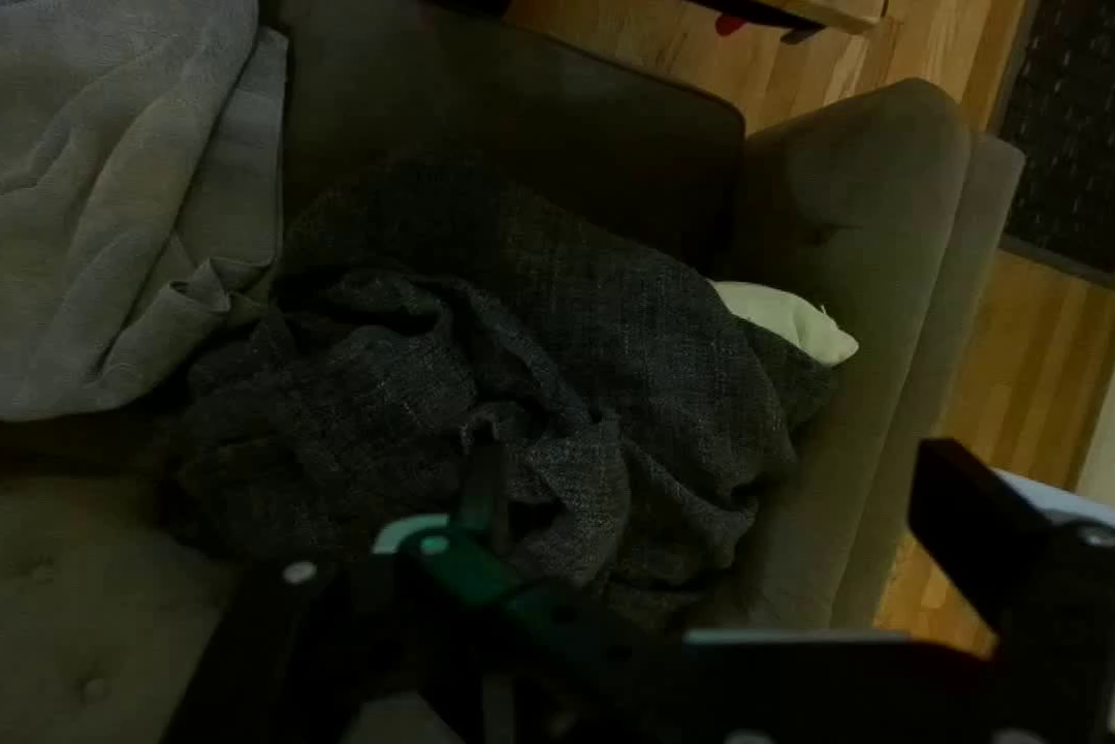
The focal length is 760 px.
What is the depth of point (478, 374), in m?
0.578
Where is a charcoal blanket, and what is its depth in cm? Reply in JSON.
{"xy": [567, 342], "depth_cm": 62.0}
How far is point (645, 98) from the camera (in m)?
0.848
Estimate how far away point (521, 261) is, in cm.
64.8
